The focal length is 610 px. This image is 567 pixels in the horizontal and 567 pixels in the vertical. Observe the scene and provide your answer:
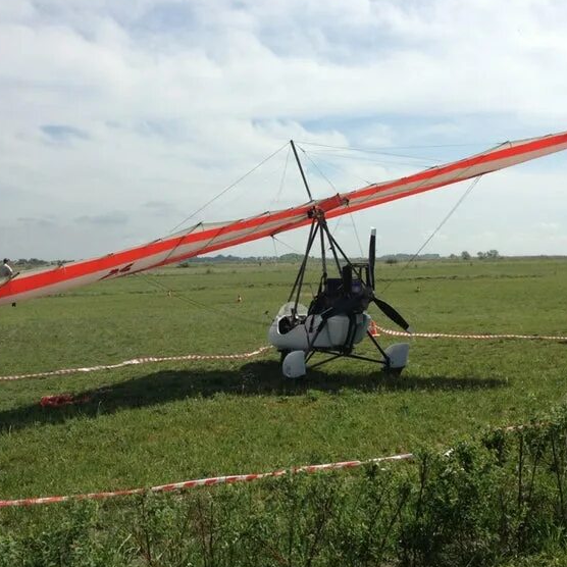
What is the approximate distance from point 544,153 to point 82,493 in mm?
10417

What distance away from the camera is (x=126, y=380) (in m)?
13.6

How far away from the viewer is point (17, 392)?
1327 cm

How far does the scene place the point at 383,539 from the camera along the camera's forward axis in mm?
4367

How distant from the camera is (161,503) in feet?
13.8

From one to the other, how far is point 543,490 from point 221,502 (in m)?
2.82

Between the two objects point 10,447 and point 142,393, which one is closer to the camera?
point 10,447

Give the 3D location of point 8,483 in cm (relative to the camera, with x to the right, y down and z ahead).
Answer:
(-331, 241, 742)

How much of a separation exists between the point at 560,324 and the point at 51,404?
16.2 meters

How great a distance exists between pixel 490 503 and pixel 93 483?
4.55m

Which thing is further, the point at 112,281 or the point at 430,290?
the point at 112,281

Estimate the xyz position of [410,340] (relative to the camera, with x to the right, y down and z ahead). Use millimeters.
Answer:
(3826, 1705, 18362)

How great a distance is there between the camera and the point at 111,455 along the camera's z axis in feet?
26.9

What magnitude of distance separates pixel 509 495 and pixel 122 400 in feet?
27.1

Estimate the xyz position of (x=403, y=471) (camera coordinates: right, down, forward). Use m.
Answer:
(1.02, 1.60, 5.18)

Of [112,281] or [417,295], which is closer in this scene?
[417,295]

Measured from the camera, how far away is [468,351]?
15.5 metres

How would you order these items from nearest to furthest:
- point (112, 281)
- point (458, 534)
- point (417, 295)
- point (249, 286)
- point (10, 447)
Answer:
1. point (458, 534)
2. point (10, 447)
3. point (417, 295)
4. point (249, 286)
5. point (112, 281)

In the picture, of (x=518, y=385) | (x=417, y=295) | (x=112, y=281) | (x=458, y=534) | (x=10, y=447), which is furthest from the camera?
(x=112, y=281)

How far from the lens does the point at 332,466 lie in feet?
22.3

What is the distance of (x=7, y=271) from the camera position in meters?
9.64

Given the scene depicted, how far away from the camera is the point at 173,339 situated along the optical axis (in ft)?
69.7

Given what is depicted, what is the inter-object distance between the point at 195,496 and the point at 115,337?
18536 millimetres
